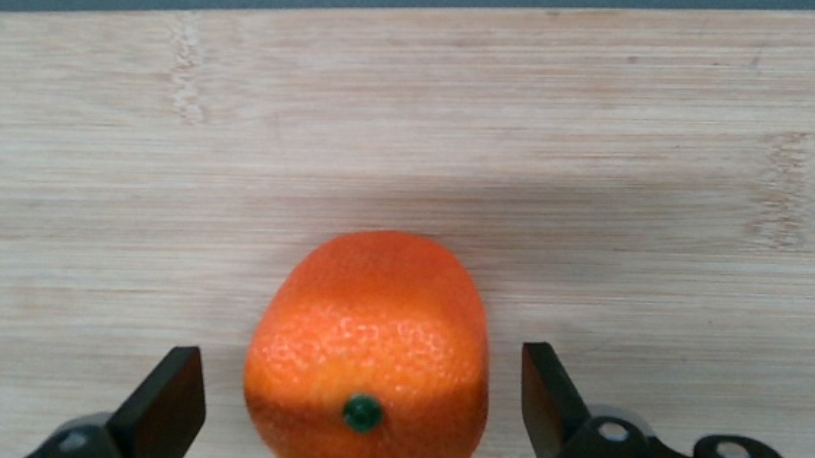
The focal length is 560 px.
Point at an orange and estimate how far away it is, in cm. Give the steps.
Pixel: (366, 361)
Opposite edges: (244, 365), (489, 365)
Apparent size = 489 - 244 = 245 px
True size ≈ 6.1 cm
Distance from the camera = focal length * true size / apparent size = 560 * 6.1 / 245 = 13.9 cm
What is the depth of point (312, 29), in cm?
16.9
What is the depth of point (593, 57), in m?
0.17
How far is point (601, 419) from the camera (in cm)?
11.1
